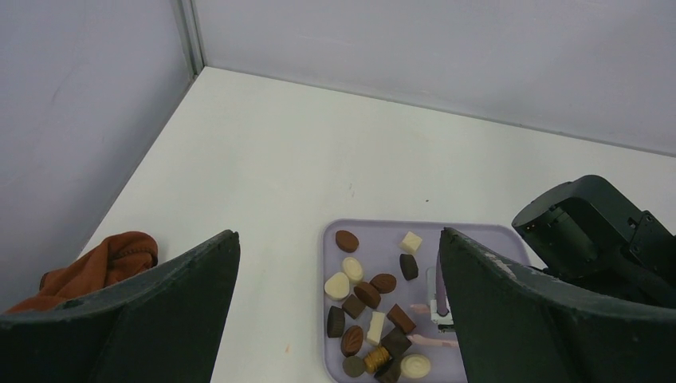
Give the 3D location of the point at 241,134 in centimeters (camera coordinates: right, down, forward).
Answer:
(-17.5, -10.0, 59.3)

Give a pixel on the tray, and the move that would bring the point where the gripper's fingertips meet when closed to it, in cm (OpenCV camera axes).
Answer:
(375,226), offset (4.9, 3.1, 36.3)

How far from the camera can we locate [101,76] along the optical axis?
1.520 ft

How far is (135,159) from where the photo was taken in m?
0.57

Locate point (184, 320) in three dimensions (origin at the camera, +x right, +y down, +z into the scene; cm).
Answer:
(-4.4, 3.6, 9.6)

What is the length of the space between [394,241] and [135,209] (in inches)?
14.50

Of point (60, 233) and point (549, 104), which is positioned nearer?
point (60, 233)

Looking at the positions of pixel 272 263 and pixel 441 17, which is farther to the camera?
pixel 441 17

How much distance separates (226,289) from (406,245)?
38.6cm

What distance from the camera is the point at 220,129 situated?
1.946 feet

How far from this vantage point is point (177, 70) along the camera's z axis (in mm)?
659

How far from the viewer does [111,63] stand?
18.78 inches

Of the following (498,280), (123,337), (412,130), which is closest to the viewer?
(123,337)

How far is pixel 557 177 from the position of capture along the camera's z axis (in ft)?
2.09

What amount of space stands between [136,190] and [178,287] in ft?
1.57

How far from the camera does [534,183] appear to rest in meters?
0.62

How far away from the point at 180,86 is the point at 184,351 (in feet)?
2.30

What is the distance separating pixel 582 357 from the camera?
0.06 meters
